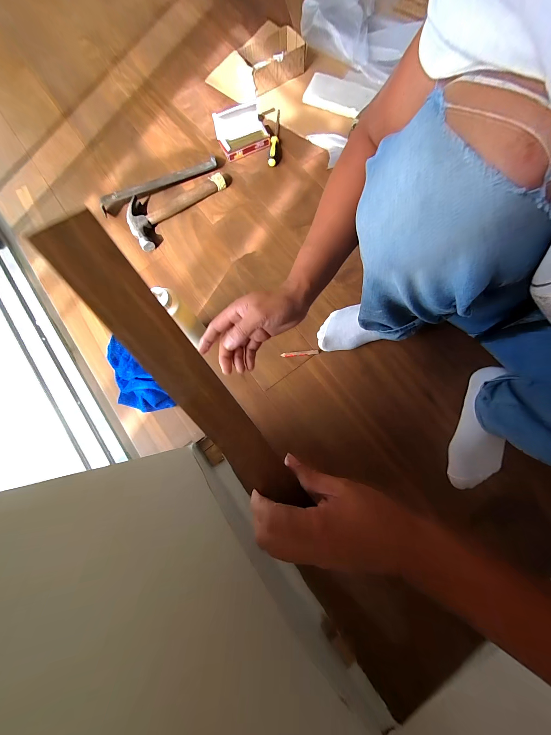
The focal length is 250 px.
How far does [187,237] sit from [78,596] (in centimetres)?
81.4

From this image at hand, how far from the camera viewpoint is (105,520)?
596 millimetres

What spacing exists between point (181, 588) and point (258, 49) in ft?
4.512

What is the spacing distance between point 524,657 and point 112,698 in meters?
0.516

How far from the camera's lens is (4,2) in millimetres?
751

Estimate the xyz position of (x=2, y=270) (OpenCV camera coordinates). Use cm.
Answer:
(-69.8, -24.8, 64.2)

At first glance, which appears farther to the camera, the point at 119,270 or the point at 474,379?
the point at 474,379

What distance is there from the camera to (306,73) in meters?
0.729

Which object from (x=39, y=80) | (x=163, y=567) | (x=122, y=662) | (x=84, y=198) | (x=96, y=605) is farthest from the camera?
(x=39, y=80)

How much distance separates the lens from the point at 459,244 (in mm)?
167

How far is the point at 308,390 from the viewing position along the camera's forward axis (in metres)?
0.582

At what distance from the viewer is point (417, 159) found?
155 millimetres

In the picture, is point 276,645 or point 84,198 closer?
point 276,645

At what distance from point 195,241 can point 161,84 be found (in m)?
0.598

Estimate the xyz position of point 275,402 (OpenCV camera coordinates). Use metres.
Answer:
(0.000, 0.081, 0.574)

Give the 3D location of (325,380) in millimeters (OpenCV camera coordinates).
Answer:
(116, 30, 582)

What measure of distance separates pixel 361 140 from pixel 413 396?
47.5cm

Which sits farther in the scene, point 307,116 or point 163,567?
point 307,116

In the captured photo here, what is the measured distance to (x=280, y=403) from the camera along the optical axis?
576mm

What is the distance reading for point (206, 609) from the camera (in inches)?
18.95

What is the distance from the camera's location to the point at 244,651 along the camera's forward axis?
0.407 meters

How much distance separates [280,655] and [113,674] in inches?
10.06

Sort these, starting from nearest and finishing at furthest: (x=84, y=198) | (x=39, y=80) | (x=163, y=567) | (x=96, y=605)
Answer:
(x=96, y=605) → (x=163, y=567) → (x=84, y=198) → (x=39, y=80)
